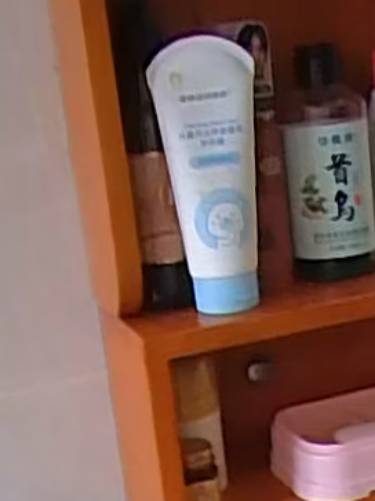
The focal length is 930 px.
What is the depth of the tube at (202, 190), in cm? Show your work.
Opposite edges: (199, 33), (206, 316)
Physical size ≈ 16.2 cm
Apparent size = sqrt((206 - 199)^2 + (316 - 33)^2) = 283 px
Depth = focal length * physical size / apparent size = 930 * 16.2 / 283 = 53.2 cm
